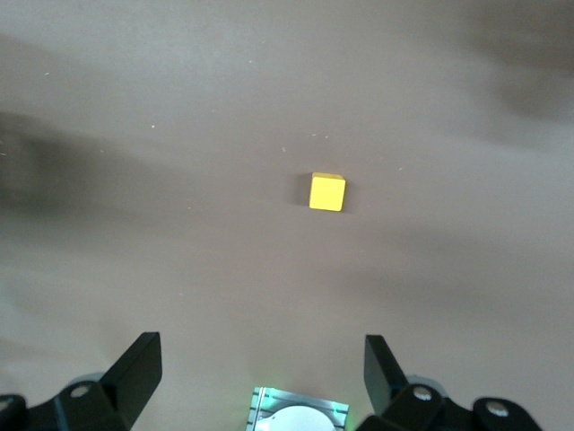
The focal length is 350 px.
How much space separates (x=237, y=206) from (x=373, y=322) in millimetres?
332

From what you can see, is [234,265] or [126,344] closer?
[234,265]

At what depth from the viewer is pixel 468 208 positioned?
57.8cm

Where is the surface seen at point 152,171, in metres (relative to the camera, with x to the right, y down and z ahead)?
(-0.236, -0.079, 0.595)

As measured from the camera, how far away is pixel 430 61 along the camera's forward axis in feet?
1.704

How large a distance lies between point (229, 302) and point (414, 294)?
343 mm

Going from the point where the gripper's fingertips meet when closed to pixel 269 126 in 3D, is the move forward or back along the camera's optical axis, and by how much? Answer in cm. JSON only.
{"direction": "forward", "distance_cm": 39.8}

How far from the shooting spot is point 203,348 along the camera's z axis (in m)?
0.691

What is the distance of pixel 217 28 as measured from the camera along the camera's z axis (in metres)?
0.526

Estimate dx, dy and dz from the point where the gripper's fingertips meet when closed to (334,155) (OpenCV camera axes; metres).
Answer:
(0.086, -0.160, 0.405)

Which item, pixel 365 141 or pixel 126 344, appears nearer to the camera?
pixel 365 141

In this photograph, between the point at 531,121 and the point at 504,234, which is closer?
the point at 531,121

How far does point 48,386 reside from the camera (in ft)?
2.442

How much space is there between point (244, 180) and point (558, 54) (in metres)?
0.510

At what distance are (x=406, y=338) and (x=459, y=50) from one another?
1.632 ft

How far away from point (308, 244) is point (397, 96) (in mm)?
283

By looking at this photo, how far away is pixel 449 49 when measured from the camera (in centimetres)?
51.3

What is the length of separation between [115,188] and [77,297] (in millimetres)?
247

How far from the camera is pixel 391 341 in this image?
65.8 centimetres

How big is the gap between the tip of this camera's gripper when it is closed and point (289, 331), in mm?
528

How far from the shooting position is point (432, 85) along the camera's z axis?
52.9cm

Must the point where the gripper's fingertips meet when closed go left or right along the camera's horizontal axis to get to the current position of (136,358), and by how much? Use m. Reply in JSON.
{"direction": "left", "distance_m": 0.045}

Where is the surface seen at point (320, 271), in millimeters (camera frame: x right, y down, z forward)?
(57, 99, 627)

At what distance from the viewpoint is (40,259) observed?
65.8 cm

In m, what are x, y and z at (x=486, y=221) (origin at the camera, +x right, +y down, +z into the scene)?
(0.333, 0.007, 0.581)

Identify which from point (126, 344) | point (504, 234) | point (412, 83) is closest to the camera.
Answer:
point (412, 83)

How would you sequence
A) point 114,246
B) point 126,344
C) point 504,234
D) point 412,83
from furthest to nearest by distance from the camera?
point 126,344, point 114,246, point 504,234, point 412,83
